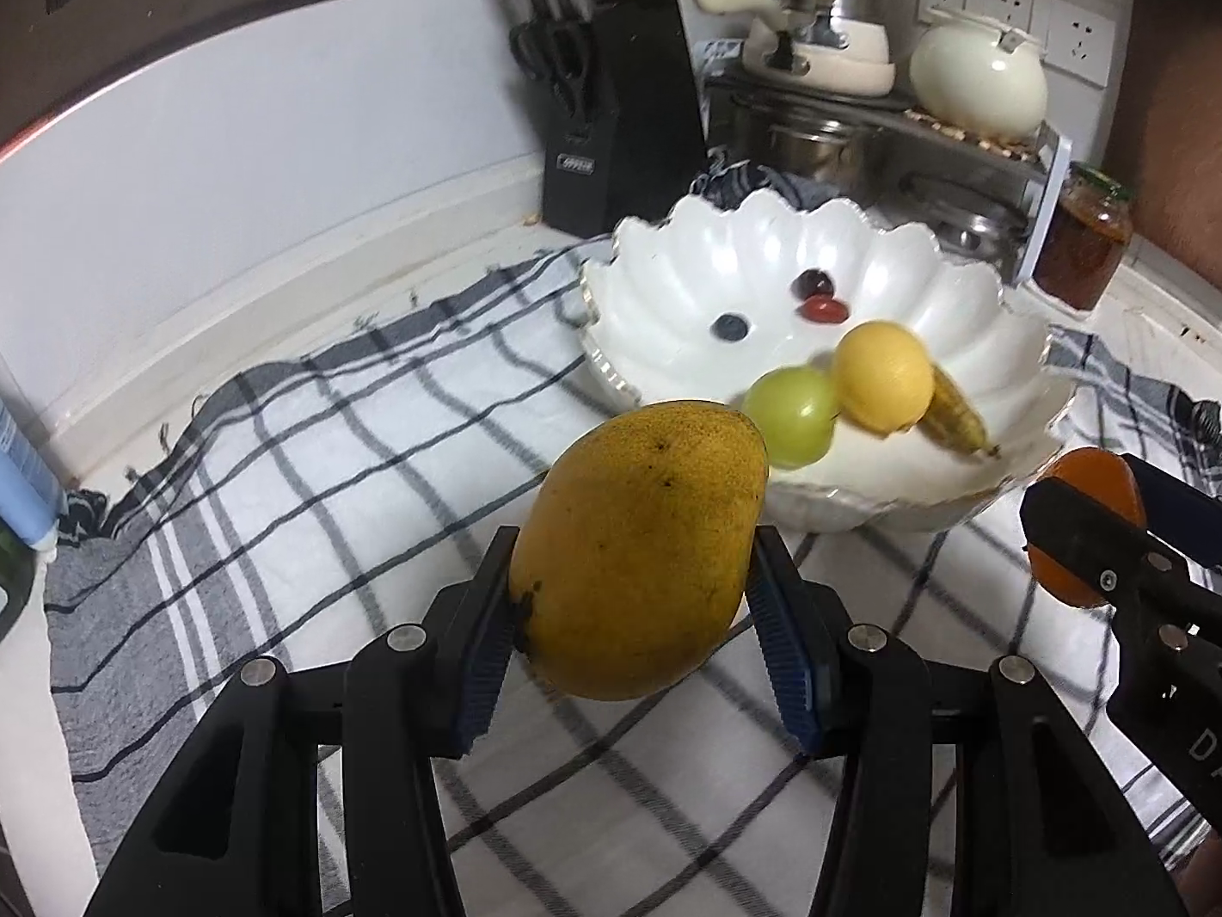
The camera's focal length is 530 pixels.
If a tool sweeps the yellow-brown fruit @ 634,542 rightward in the camera image, does the yellow-brown fruit @ 634,542 get closer to the orange @ 1083,476?
a: no b: yes
b: yes
Which sideways nudge to the yellow-brown fruit @ 634,542 is the risky one with the orange @ 1083,476 nearby, right or left from the camera's view?
a: right b: left
a: right
